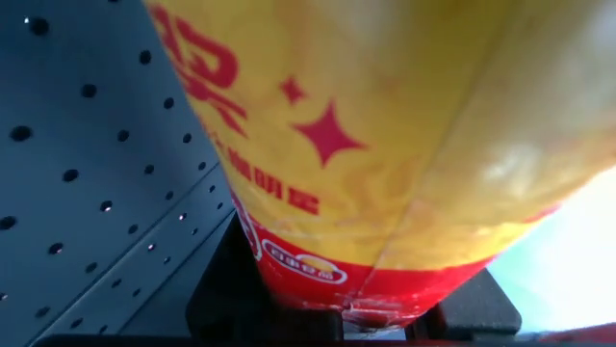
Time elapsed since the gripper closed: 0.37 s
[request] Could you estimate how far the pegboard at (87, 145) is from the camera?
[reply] 0.124 meters
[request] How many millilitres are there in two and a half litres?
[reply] 2,500 millilitres.
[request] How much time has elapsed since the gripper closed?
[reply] 0.37 s
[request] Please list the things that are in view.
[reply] A yellow and red package with printed characters, a grey perforated panel, and black gripper parts are in view.
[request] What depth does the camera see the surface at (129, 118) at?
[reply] 0.134 meters
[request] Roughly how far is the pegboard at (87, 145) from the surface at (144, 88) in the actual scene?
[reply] 0.032 meters
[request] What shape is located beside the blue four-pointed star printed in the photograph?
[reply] The star is red, not blue; a smaller red star is beside it.
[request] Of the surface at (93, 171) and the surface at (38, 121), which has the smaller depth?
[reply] the surface at (38, 121)
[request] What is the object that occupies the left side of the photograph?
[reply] A grey pegboard-like panel with round holes.
